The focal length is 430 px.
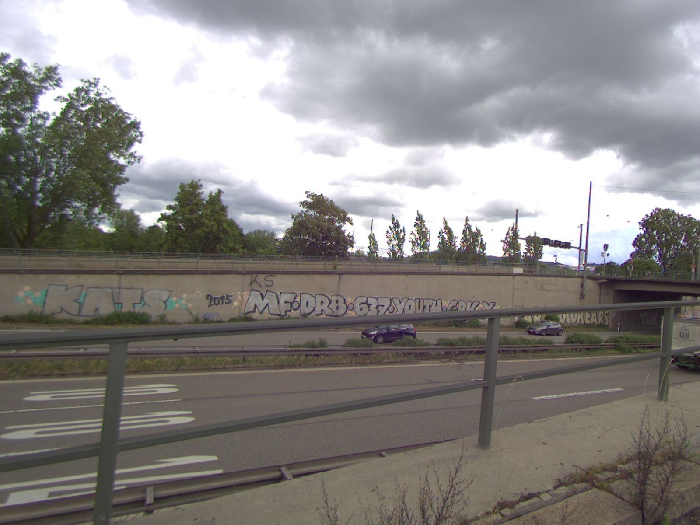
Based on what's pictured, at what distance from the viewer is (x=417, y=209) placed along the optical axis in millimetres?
55892

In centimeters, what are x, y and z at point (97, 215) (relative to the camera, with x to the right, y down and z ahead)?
(-2463, -440, 4419)

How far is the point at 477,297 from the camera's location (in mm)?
45095

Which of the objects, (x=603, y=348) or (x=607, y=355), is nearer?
(x=607, y=355)

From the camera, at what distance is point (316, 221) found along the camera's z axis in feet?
146

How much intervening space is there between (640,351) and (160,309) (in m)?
34.9

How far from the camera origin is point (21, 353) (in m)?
15.7

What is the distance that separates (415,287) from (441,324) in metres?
4.17

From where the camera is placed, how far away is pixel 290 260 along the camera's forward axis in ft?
138

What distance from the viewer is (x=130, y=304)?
3020cm

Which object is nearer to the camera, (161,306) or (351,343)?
(351,343)

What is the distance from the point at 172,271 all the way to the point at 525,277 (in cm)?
3722

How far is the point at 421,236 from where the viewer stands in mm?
54359

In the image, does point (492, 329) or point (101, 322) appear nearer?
point (101, 322)

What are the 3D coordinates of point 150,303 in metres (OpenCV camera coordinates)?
(-13.65, 2.75, 30.73)

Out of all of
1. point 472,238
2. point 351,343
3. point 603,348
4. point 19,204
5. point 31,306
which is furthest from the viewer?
point 472,238

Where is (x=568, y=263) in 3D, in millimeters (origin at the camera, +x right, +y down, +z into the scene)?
(27615, 91, 52606)

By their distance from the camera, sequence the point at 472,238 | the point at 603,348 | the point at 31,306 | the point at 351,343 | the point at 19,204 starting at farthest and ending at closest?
the point at 472,238 > the point at 19,204 > the point at 603,348 > the point at 31,306 > the point at 351,343

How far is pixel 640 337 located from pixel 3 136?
53.1m

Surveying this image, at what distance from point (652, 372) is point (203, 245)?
3624cm

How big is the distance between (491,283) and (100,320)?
118ft

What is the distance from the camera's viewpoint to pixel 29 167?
3778 cm

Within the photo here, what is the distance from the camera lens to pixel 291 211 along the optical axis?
1890 inches
